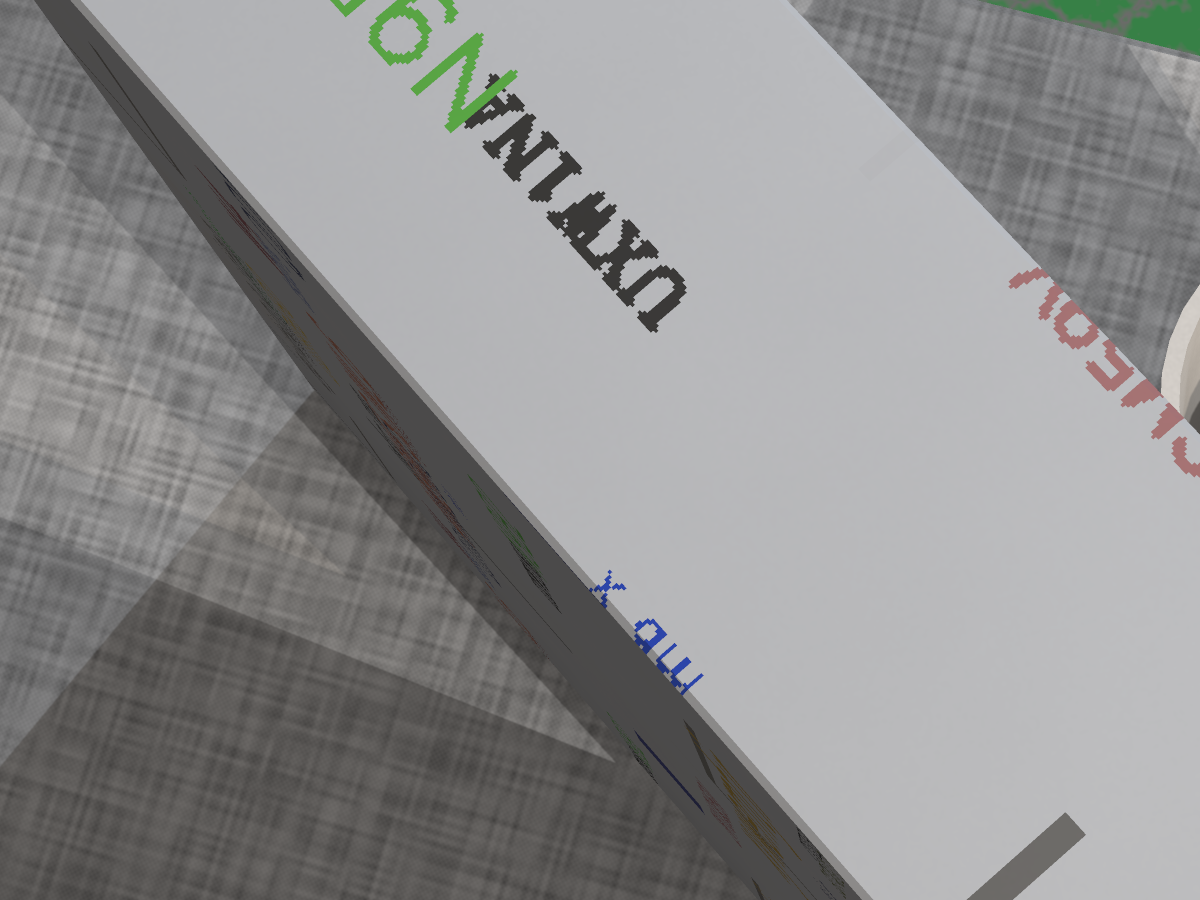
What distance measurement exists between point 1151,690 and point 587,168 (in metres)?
0.079

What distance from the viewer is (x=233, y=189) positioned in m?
0.344

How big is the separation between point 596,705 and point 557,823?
0.043 meters

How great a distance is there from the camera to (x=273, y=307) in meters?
0.493

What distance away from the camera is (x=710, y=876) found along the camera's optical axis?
1.966ft

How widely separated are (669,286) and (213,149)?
51 mm

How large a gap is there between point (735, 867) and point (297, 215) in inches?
10.26

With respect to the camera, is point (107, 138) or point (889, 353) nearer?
point (889, 353)

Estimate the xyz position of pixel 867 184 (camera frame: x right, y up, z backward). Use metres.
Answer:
(0.028, 0.027, -0.332)

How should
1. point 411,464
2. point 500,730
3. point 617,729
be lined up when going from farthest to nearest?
point 500,730 → point 617,729 → point 411,464

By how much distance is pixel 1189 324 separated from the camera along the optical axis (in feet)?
1.710

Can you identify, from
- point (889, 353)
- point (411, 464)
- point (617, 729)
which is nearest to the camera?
point (889, 353)

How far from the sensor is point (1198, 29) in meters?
1.292

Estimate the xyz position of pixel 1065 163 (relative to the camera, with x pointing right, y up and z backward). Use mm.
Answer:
(90, 56, -624)

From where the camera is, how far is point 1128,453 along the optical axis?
32.3cm

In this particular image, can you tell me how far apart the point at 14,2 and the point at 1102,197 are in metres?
0.221

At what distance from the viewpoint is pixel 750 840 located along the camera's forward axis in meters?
0.436

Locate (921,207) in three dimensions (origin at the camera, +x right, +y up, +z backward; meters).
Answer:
(0.033, 0.025, -0.331)

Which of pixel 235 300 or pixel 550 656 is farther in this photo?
pixel 235 300

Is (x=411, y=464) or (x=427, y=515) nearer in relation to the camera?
(x=411, y=464)

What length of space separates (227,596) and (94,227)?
0.080 m

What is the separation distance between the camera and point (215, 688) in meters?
0.615

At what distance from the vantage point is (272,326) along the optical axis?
0.561m
